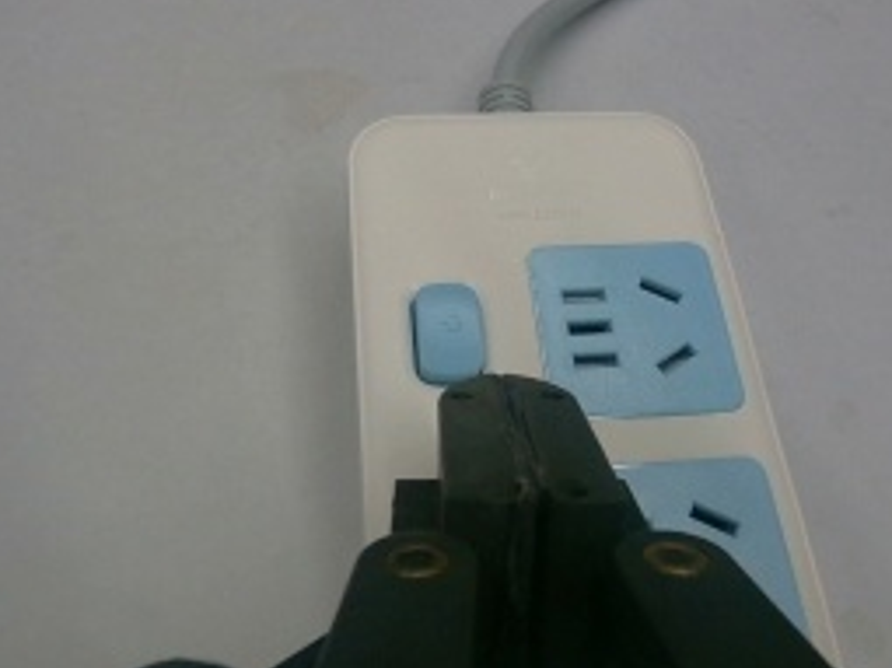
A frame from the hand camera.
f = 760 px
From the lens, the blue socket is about 13 cm away.
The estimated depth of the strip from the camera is 14 cm.
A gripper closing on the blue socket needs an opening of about 3 cm.
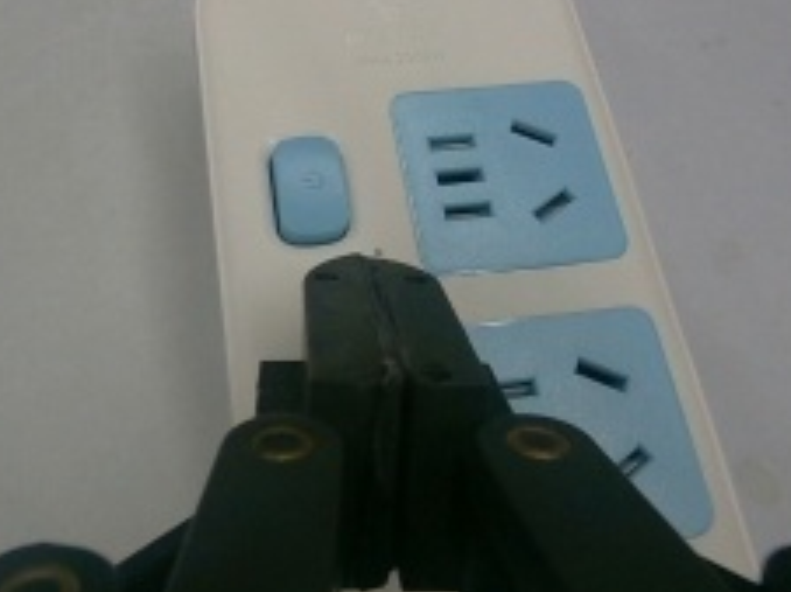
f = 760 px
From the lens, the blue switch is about 12 cm away.
